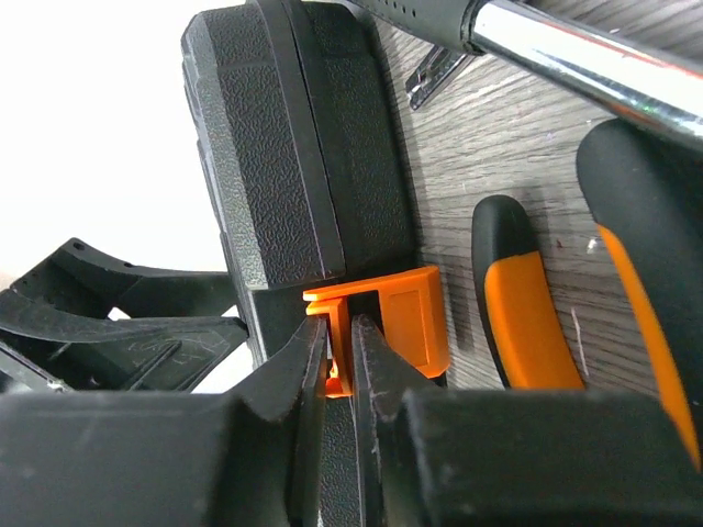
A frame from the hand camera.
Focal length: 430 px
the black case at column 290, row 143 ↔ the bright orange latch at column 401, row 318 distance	0.07 m
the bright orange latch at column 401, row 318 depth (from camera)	0.14 m
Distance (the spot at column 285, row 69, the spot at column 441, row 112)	0.05 m
